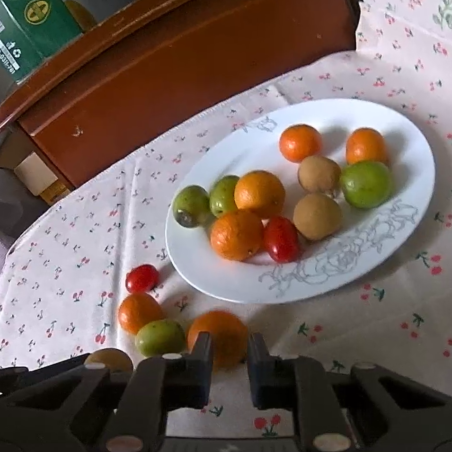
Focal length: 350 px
From the viewpoint of someone looking back toward the camera, is the green carton at <20, 7> on their left or right? Answer: right
If someone blew on the green fruit at <365, 182> from the side facing the middle of the photo, which way would it drift in the image, left or right? Answer: right
Does the green fruit at <365, 182> appear somewhere other than left of the photo's centre? Answer: yes
